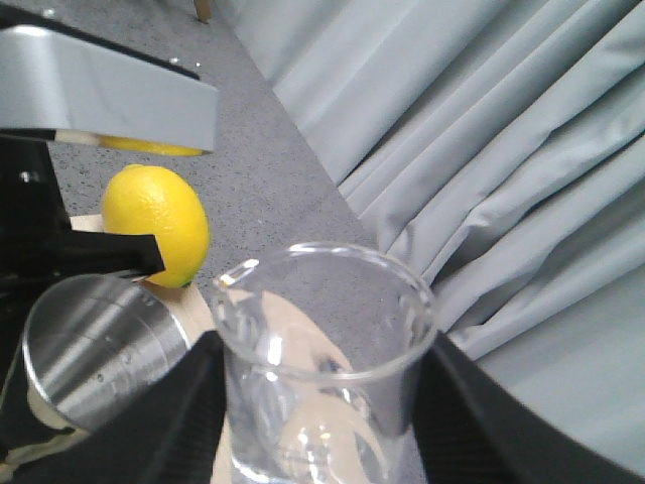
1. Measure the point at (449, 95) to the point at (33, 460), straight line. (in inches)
22.2
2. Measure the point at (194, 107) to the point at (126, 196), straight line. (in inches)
7.5
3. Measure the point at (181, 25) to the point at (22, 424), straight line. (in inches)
25.5
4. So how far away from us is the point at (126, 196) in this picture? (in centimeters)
31.2
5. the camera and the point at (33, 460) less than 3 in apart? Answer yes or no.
no
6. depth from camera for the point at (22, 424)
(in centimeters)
12.3
